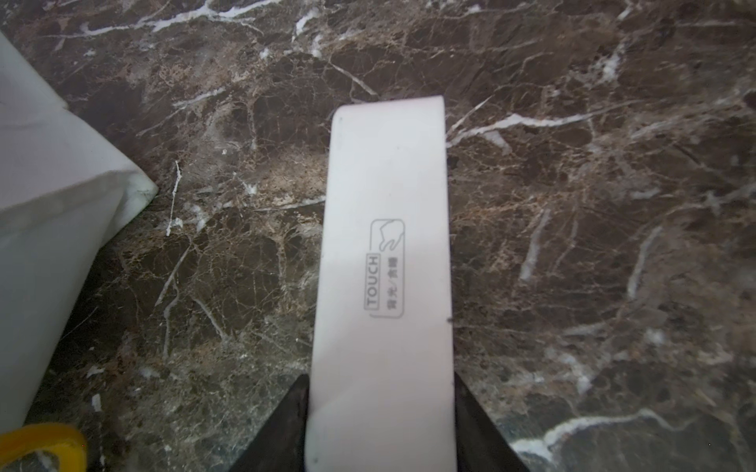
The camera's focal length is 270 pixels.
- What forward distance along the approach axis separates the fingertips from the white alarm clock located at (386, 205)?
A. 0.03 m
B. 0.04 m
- A.
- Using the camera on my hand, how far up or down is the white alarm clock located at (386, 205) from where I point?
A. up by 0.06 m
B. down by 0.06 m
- A.
